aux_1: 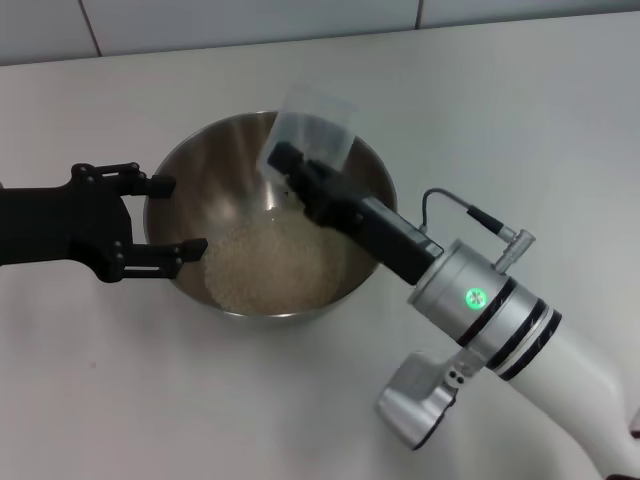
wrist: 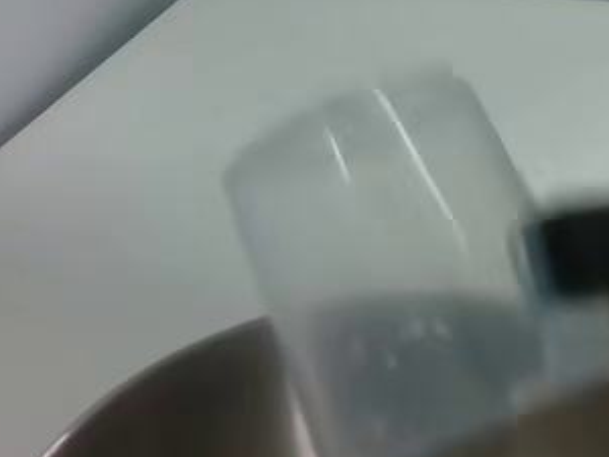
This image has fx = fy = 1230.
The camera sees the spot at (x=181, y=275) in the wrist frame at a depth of 53.2 centimetres.
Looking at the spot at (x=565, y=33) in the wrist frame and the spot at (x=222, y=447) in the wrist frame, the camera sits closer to the spot at (x=222, y=447) in the wrist frame.
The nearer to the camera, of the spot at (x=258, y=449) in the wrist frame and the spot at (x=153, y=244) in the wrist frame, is the spot at (x=258, y=449) in the wrist frame.
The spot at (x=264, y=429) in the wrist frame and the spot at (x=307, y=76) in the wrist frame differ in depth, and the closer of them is the spot at (x=264, y=429) in the wrist frame.
